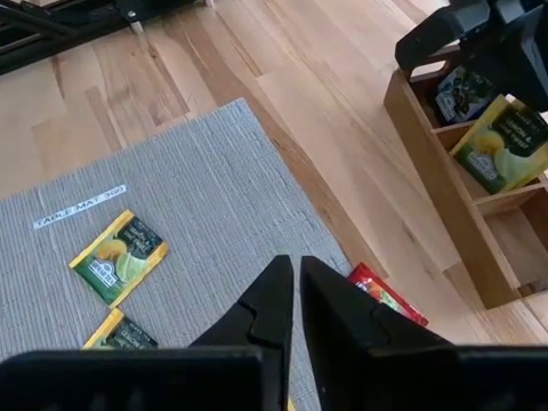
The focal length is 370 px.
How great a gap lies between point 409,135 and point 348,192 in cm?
8.6

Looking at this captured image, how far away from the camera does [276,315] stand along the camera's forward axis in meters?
0.068

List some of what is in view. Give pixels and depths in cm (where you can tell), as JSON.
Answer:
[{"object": "yellow-green tea sachet", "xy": [506, 144], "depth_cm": 32.8}, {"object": "red sachet", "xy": [385, 293]}, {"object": "dark sachet", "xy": [461, 94], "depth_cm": 37.1}]

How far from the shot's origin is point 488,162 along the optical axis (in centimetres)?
34.6

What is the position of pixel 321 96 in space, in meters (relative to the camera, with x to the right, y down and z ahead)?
(0.055, -0.126, 0.430)

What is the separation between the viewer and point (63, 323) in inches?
12.71

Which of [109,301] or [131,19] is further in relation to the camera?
[131,19]

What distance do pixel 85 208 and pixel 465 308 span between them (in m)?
0.374

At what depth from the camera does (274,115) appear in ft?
1.375

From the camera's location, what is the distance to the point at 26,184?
388 mm

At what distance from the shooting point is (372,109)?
420 mm

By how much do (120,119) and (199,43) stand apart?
145mm

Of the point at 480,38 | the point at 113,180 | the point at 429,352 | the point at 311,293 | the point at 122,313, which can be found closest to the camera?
the point at 429,352

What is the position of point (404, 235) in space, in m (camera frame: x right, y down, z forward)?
(0.123, 0.029, 0.353)

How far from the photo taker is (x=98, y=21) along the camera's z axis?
471mm

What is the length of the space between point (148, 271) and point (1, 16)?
0.343 meters

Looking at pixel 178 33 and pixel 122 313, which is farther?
pixel 178 33

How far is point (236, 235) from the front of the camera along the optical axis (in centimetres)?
35.6
